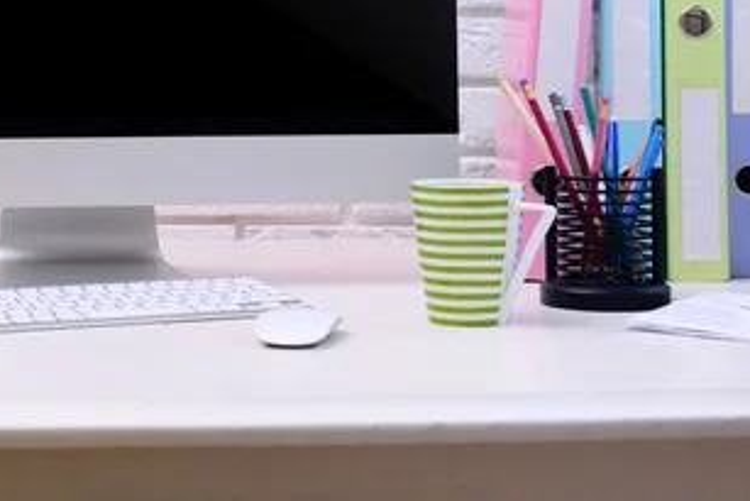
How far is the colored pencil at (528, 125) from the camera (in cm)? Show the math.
Edge pixels: (498, 79), (554, 162)
Real size parallel to the image plane ≈ 8.5 cm
Size in pixels = √((554 − 498)² + (162 − 79)²) = 100 px
Focal length ≈ 3610 px
Depth = focal length × real size / size in pixels = 3610 × 8.5 / 100 = 306.9 cm
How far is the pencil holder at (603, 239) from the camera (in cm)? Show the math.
Edge pixels: (603, 176), (603, 310)
Real size parallel to the image plane ≈ 11.2 cm
Size in pixels = 310 − 176 = 134 px
Depth = focal length × real size / size in pixels = 3610 × 11.2 / 134 = 301.7 cm
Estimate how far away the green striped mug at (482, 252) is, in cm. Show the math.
Edge pixels: (478, 178), (478, 327)
Real size parallel to the image plane ≈ 12.1 cm
Size in pixels = 327 − 178 = 149 px
Depth = focal length × real size / size in pixels = 3610 × 12.1 / 149 = 293.2 cm
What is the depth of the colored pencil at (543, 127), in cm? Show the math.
Edge pixels: (524, 79), (568, 175)
Real size parallel to the image plane ≈ 8.9 cm
Size in pixels = √((568 − 524)² + (175 − 79)²) = 106 px
Depth = focal length × real size / size in pixels = 3610 × 8.9 / 106 = 303.1 cm
